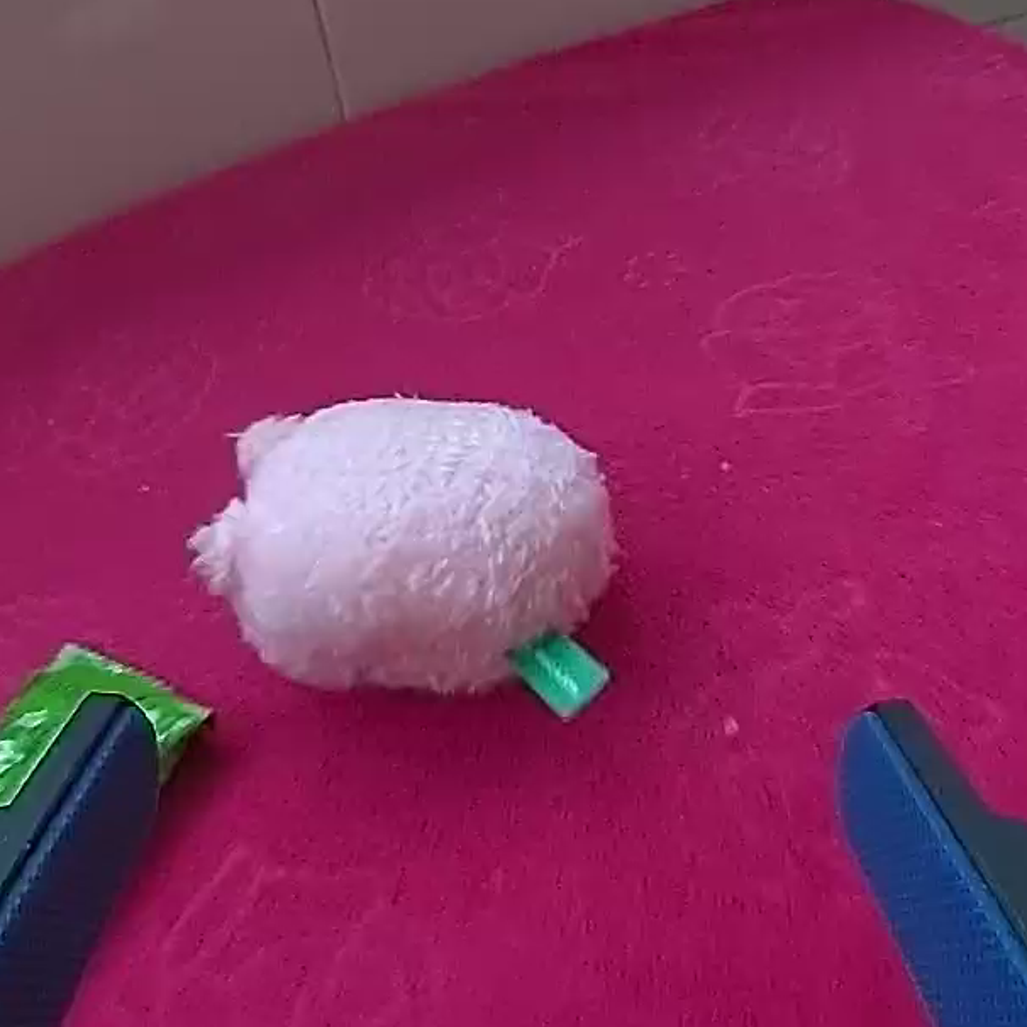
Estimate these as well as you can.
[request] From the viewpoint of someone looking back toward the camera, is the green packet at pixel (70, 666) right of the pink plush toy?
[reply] yes
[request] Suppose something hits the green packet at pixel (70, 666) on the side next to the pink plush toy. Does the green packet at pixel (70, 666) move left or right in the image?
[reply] left
